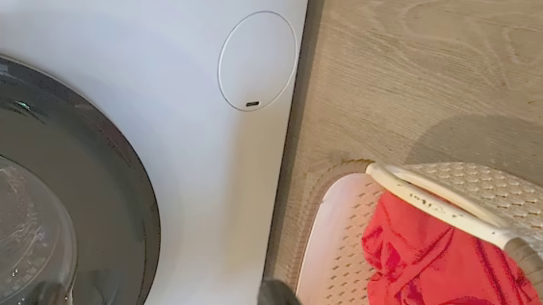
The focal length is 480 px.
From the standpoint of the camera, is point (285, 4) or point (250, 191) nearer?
point (285, 4)

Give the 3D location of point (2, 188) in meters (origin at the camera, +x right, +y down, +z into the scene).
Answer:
(-0.300, 0.036, 0.486)

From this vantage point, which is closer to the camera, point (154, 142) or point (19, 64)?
point (19, 64)

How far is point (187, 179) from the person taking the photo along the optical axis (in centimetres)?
61.1

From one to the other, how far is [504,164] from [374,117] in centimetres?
16.1

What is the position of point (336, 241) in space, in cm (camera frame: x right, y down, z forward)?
(6.5, 9.3, 51.2)

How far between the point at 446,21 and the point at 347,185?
190 millimetres

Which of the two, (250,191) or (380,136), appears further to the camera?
(250,191)

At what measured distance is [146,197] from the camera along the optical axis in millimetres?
543

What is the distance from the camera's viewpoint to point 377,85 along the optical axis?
59.4cm

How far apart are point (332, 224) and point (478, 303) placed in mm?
139

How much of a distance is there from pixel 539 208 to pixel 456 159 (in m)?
0.137

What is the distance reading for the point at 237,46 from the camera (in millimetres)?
586

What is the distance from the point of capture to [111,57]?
0.499m

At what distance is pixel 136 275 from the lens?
58.0 centimetres

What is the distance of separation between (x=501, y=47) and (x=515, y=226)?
0.194 meters

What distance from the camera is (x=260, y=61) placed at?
24.13 inches

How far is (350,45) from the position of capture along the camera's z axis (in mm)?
621

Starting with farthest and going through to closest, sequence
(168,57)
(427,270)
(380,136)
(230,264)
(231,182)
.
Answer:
(230,264) > (231,182) > (380,136) > (168,57) > (427,270)

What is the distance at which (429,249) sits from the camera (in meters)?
0.456

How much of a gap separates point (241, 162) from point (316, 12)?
8.27 inches

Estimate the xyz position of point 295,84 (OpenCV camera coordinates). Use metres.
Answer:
(0.028, -0.093, 0.702)

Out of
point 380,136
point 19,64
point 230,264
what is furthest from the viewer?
point 230,264
